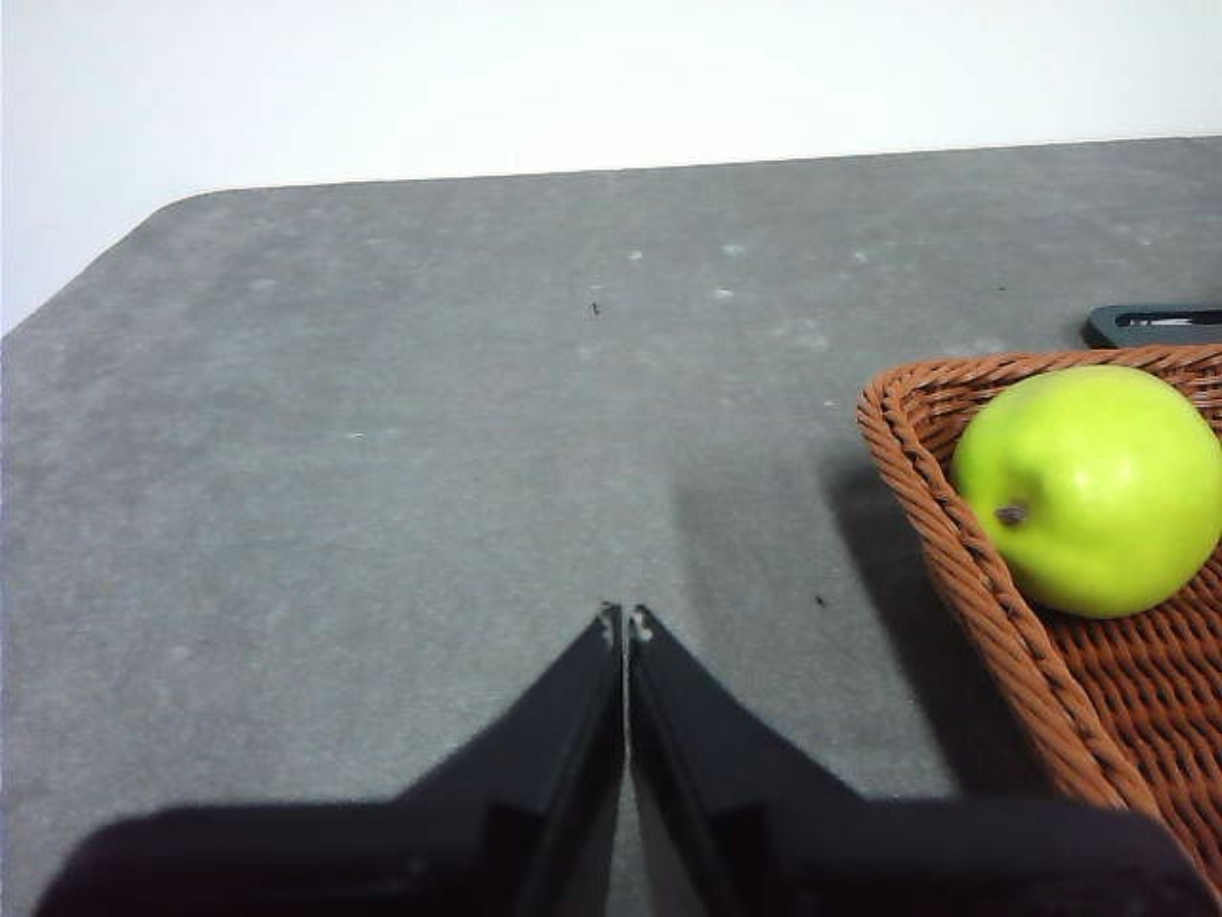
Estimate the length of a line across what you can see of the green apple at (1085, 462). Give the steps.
Real size ≈ 7.2 cm
Endpoints: (1027, 376), (1174, 593)
Size in the image = sqrt((1174 - 1027)^2 + (593 - 376)^2) = 262 px
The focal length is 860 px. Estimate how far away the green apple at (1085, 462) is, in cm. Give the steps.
Distance from the camera = focal length * real size / size in the image = 860 * 7.2 / 262 = 23.6 cm
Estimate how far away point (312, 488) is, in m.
0.363
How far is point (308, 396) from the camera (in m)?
0.427
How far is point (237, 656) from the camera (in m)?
0.285
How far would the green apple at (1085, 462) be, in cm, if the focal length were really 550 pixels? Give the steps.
Distance from the camera = focal length * real size / size in the image = 550 * 7.2 / 262 = 15.1 cm
